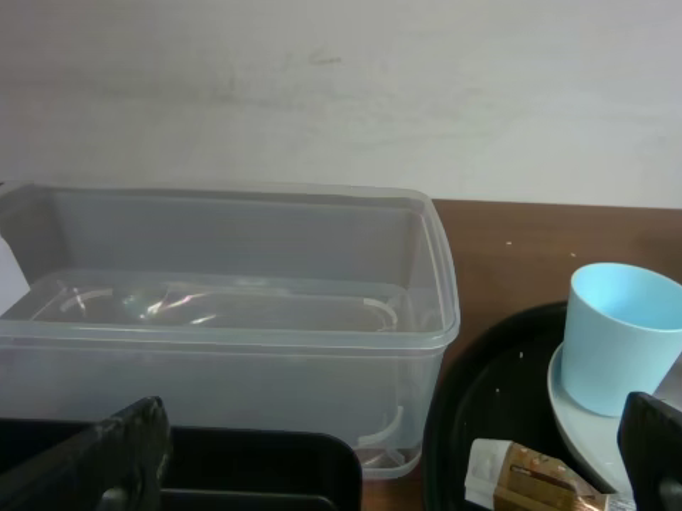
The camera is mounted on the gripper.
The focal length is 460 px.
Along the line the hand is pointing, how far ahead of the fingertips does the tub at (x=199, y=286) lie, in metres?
About 0.293 m, forward only.
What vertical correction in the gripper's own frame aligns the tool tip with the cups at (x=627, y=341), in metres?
It's 0.092 m down in the gripper's frame.
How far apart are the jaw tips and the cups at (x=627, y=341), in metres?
It measures 0.224 m.
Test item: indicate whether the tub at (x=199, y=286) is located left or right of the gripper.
Left.
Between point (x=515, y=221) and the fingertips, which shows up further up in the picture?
In the picture, point (x=515, y=221) appears further up.
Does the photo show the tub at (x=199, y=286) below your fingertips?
No.
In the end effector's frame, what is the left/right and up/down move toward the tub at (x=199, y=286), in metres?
Move the gripper 0.181 m left and 0.136 m down.
